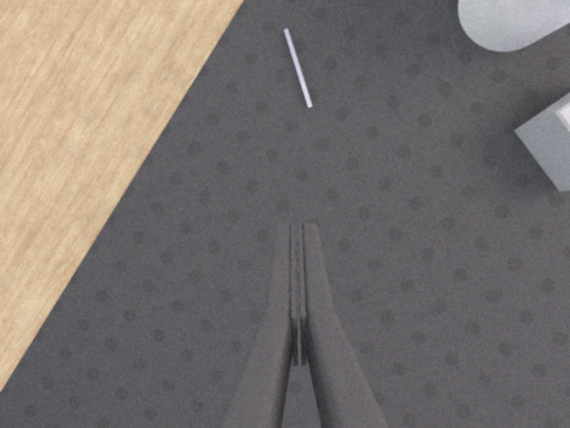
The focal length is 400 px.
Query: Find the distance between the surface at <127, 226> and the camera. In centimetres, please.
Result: around 28.3 cm
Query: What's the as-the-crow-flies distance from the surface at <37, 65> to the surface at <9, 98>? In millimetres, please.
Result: around 138 mm
